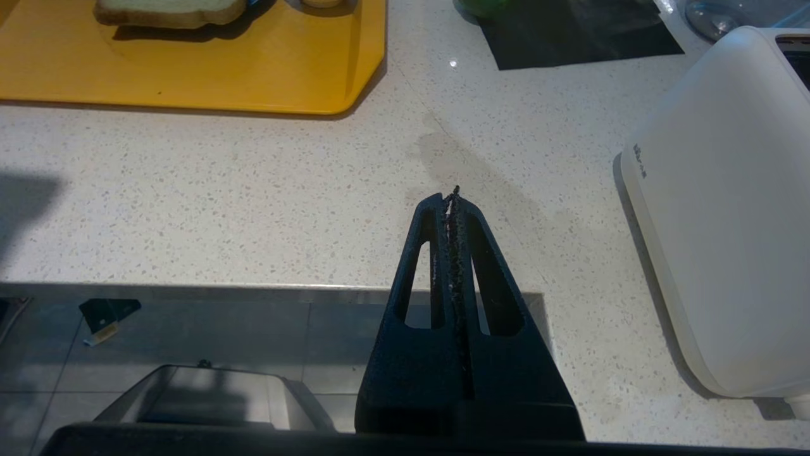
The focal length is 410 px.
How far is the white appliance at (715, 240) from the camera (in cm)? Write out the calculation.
Actual size ≈ 24.4 cm
Edges: (715, 44), (715, 392)
Size in the image = 392 - 44 = 348 px
Distance from the camera = focal length * actual size / size in the image = 410 * 24.4 / 348 = 28.7 cm
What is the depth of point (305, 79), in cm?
42.7
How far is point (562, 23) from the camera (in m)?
0.51
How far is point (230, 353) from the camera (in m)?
1.11
